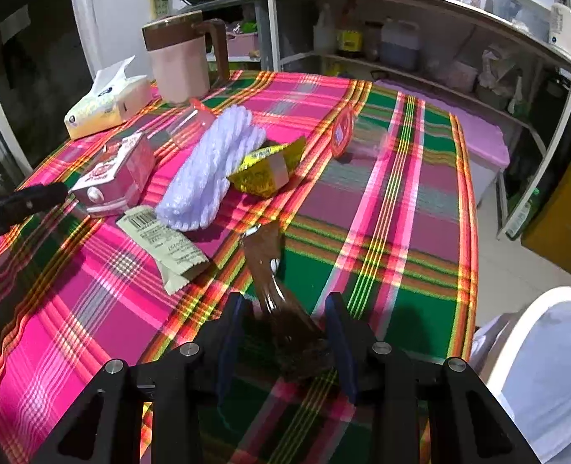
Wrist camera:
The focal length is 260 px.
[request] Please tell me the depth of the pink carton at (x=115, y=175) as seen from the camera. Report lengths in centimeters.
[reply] Roughly 15.5cm from the viewpoint.
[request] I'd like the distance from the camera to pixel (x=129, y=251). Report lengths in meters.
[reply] 0.155m or so.
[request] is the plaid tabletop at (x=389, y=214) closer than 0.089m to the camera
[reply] Nope
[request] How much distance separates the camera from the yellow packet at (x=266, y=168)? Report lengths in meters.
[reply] I'd estimate 0.154m.
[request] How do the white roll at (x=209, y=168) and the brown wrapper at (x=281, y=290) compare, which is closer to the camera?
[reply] The nearer one is the brown wrapper.
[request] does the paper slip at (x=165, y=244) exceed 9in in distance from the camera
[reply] Nope
